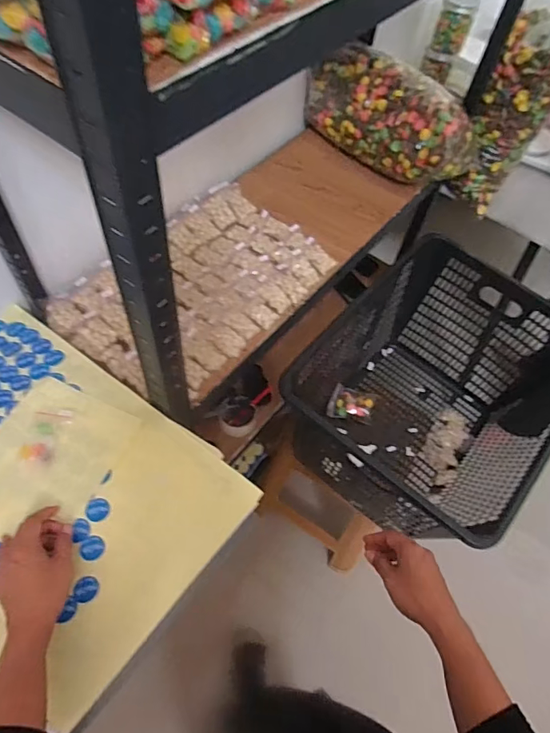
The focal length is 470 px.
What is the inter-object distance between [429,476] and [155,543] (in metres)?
0.687

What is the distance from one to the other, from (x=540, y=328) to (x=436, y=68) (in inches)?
29.85

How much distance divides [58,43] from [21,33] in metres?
0.033

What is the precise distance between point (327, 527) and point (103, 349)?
990 mm

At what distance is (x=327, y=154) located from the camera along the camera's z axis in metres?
1.047

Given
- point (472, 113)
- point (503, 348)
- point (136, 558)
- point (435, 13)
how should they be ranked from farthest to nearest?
point (435, 13) → point (503, 348) → point (472, 113) → point (136, 558)

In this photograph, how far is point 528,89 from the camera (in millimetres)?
915

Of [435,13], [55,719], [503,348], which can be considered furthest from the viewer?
[435,13]

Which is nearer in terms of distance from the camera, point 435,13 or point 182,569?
point 182,569

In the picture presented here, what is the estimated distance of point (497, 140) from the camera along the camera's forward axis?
1003mm

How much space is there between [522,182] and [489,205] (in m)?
0.122

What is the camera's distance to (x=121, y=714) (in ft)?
1.540

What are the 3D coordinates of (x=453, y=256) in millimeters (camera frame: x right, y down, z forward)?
(380, -230, 1036)

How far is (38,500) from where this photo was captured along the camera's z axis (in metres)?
0.558

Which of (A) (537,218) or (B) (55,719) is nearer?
(B) (55,719)

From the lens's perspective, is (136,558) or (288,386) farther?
(288,386)

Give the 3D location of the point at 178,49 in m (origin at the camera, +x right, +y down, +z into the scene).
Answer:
(-0.065, -0.212, 0.333)

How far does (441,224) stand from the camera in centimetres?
117.5

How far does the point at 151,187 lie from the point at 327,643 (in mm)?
1335

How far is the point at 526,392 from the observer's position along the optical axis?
1071mm

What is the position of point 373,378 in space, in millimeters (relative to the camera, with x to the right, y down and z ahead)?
(244, 32, 1179)

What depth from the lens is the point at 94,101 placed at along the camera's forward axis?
0.302 m

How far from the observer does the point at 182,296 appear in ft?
2.594
